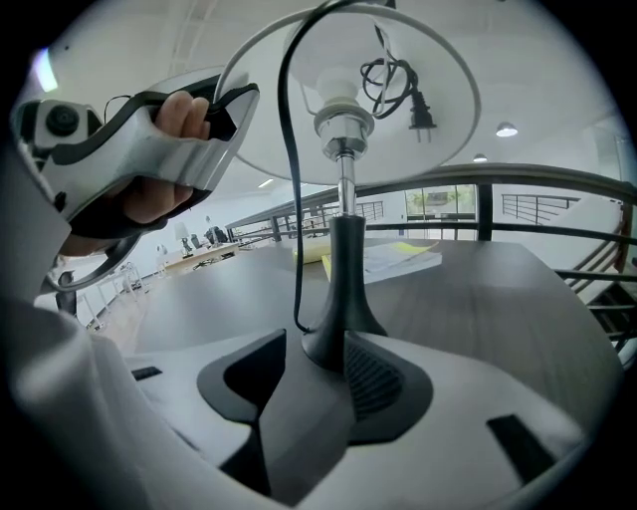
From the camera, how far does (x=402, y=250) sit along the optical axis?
0.379 meters

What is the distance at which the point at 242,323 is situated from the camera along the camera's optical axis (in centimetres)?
23.4

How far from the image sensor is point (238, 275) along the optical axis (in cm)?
47.4

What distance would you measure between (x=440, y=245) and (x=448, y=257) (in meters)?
0.118

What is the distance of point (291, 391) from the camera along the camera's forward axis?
116 millimetres

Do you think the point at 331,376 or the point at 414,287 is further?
the point at 414,287

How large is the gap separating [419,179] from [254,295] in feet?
2.247

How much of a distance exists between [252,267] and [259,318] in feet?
1.088

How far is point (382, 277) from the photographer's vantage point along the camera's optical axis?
28.9 centimetres

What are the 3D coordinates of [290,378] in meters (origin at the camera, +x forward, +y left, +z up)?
(0.132, 0.030, -0.130)

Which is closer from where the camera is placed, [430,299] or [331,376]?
[331,376]

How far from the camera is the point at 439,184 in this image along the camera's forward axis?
17.82 inches

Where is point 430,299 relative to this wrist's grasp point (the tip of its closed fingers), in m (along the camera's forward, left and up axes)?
(0.094, -0.183, -0.017)

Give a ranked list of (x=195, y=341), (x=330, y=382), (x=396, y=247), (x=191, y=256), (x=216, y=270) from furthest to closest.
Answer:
(x=191, y=256), (x=216, y=270), (x=396, y=247), (x=195, y=341), (x=330, y=382)

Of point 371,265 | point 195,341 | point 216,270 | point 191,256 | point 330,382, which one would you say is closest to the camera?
point 330,382

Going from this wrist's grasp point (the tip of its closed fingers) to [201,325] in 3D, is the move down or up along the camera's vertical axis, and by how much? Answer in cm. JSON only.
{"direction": "down", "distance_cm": 8.4}

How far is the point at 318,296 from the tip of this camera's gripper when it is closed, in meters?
0.177

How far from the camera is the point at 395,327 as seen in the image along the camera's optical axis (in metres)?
0.171

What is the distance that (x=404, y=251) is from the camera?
371 mm

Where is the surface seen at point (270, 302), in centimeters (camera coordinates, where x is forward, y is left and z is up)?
(28.8, 9.8, -9.5)

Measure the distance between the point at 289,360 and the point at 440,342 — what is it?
17.6cm

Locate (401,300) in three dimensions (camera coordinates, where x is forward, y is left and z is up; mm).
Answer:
(217, -132, -72)

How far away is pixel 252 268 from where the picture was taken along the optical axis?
1.728 ft

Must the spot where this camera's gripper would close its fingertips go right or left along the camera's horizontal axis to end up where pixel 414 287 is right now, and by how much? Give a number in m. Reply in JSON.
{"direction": "right", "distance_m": 0.179}

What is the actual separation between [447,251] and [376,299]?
0.309 meters

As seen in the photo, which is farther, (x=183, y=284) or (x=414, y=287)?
(x=183, y=284)

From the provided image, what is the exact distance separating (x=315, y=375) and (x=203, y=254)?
167.6 cm
